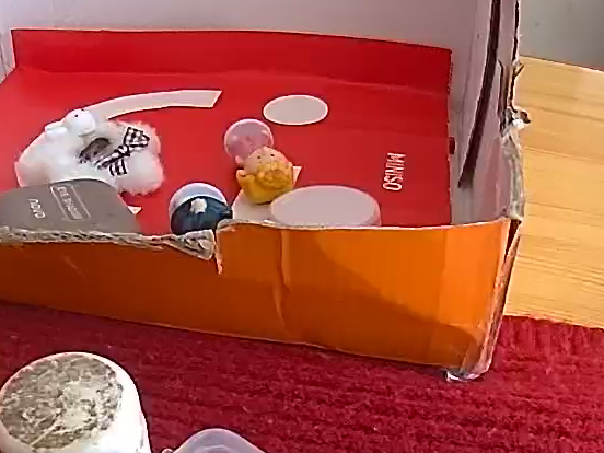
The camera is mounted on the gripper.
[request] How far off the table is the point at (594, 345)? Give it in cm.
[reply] 0.0
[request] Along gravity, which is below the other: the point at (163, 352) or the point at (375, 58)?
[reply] point at (163, 352)
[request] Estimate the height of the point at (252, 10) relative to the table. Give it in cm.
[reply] 4.8
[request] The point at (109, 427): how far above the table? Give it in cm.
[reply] 3.1
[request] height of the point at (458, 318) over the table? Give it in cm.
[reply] 2.7
